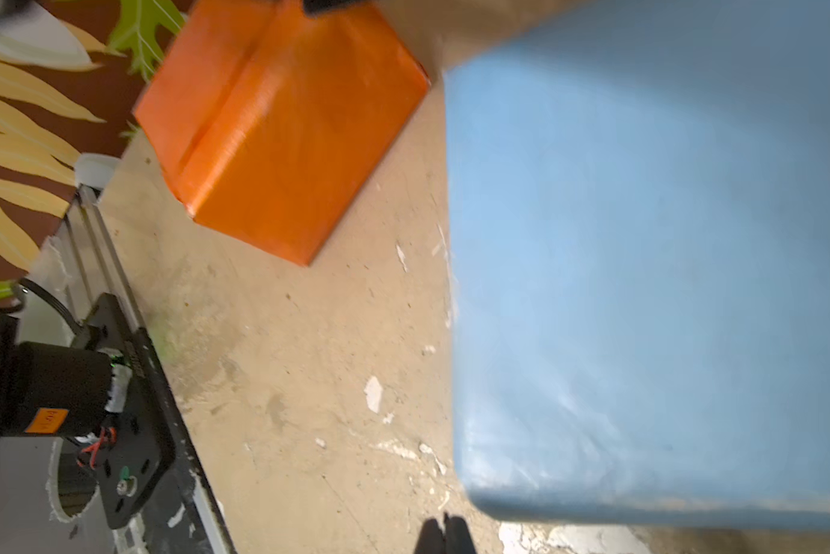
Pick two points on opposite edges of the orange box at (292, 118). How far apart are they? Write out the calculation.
Physical span ≈ 14.1 cm
Edge pixels: (176, 37), (371, 173)
Span in the image = √((371 - 176)² + (173 - 37)²) = 238 px
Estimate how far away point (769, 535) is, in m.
0.129
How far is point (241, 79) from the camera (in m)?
0.200
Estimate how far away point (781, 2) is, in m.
0.088
